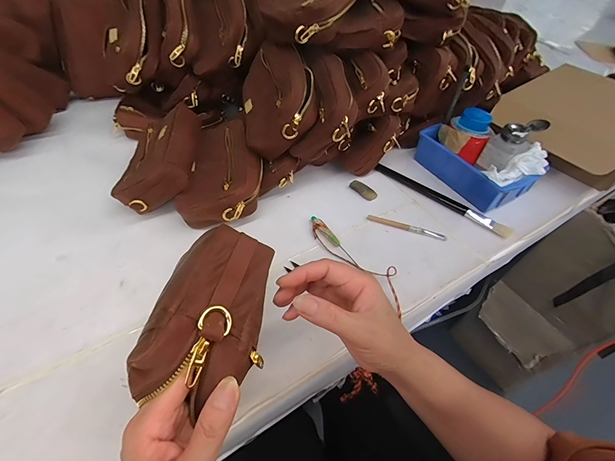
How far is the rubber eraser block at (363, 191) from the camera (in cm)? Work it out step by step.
Opposite edges: (351, 181), (375, 199)
Actual size across the view ≈ 5.3 cm
Size in the image = √((375 − 351)² + (199 − 181)²) = 30 px
Focal length ≈ 320 px
Depth = focal length × actual size / size in the image = 320 × 5.3 / 30 = 56.5 cm
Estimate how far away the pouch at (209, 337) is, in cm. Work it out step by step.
Opposite edges: (231, 227), (139, 408)
Actual size across the view ≈ 14.9 cm
Size in the image = √((231 − 139)² + (408 − 227)²) = 203 px
Depth = focal length × actual size / size in the image = 320 × 14.9 / 203 = 23.5 cm
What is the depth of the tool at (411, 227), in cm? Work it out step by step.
Opposite edges: (366, 217), (446, 238)
Actual size across the view ≈ 13.4 cm
Size in the image = √((446 − 366)² + (238 − 217)²) = 83 px
Depth = focal length × actual size / size in the image = 320 × 13.4 / 83 = 51.7 cm
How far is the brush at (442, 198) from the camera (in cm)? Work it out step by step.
Opposite edges: (377, 165), (510, 235)
Actual size across the view ≈ 26.7 cm
Size in the image = √((510 − 377)² + (235 − 165)²) = 150 px
Depth = focal length × actual size / size in the image = 320 × 26.7 / 150 = 57.0 cm
